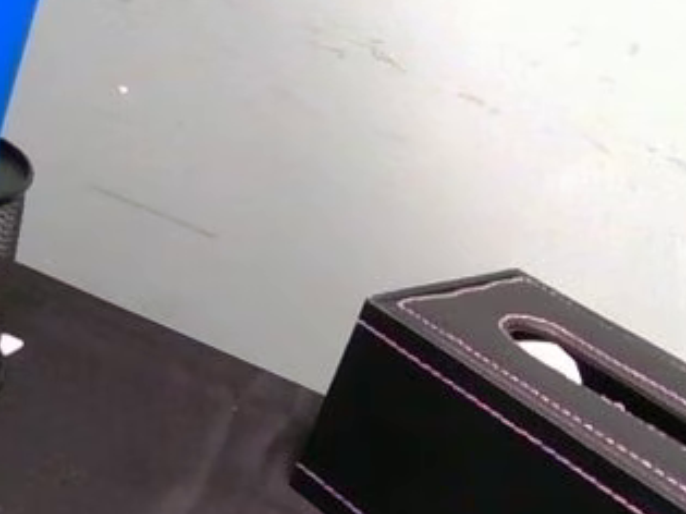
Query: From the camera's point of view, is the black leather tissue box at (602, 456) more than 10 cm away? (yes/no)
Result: yes
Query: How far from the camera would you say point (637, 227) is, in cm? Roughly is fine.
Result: about 66 cm
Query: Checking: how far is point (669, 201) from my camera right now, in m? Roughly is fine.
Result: about 0.65 m
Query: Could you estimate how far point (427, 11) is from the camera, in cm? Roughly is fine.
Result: about 64 cm
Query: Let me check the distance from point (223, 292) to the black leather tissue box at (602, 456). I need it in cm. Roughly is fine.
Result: about 50 cm
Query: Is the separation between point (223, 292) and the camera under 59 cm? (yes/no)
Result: no
